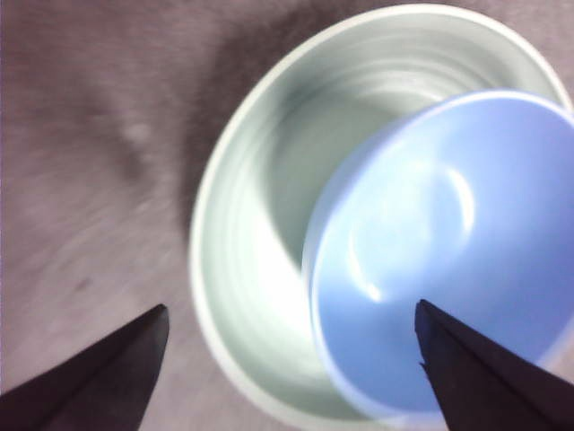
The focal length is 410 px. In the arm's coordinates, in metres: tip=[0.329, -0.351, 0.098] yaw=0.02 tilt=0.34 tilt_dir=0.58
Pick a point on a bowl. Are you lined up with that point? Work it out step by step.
Bowl: pixel (447, 250)
Where the gripper would land: (254, 257)
Error right in the image ≈ 0.099 m
Error up in the image ≈ -0.004 m
Image right, in the arm's axes = (cos(yaw), sin(yaw)) = (cos(0.02), sin(0.02)) = (1.000, 0.020)
Image up, in the arm's axes = (-sin(yaw), cos(yaw)) = (-0.020, 1.000)
Move = error right × image right + error up × image up = 0.099 × (1.000, 0.020) + (-0.004) × (-0.020, 1.000) = (0.099, -0.002) m
Goal = tip + move = (0.329, -0.351) + (0.099, -0.002) = (0.428, -0.353) m
Distance to move = √(0.099² + (-0.002)²) = 0.099 m
Lined up (within 0.02 m)? 0.099 ≥ 0.02, so no
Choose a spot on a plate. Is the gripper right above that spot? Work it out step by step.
Plate: pixel (242, 270)
Where the gripper would land: (254, 257)
Error right in the image ≈ -0.006 m
Error up in the image ≈ -0.006 m
Image right, in the arm's axes = (cos(yaw), sin(yaw)) = (cos(0.02), sin(0.02)) = (1.000, 0.020)
Image up, in the arm's axes = (-sin(yaw), cos(yaw)) = (-0.020, 1.000)
Move = error right × image right + error up × image up = -0.006 × (1.000, 0.020) + (-0.006) × (-0.020, 1.000) = (-0.006, -0.006) m
Goal = tip + move = (0.329, -0.351) + (-0.006, -0.006) = (0.323, -0.357) m
Distance to move = √((-0.006)² + (-0.006)²) = 0.008 m
Lined up (within 0.02 m)? 0.008 < 0.02, so yes
